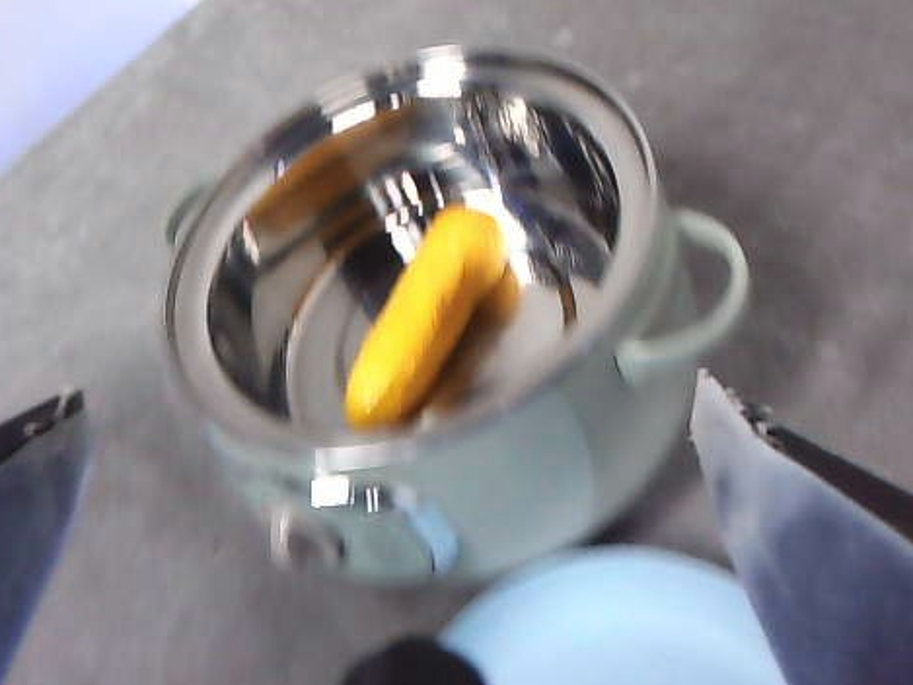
Which sits nearest the claw tips: the steamer at (544, 450) or the yellow-orange corn at (425, 316)?

The steamer

